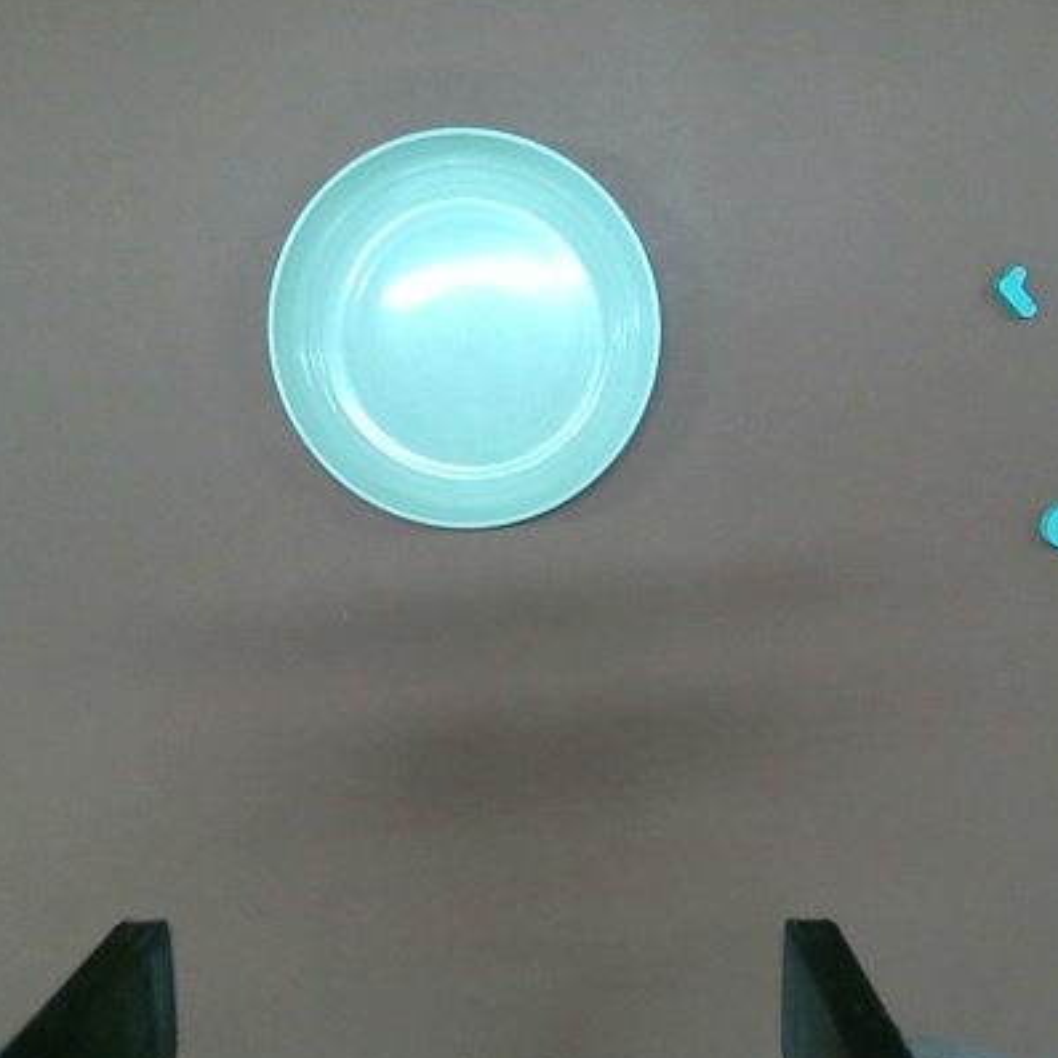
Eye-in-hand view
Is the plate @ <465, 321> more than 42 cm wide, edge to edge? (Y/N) N
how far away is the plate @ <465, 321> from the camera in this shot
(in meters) 0.537
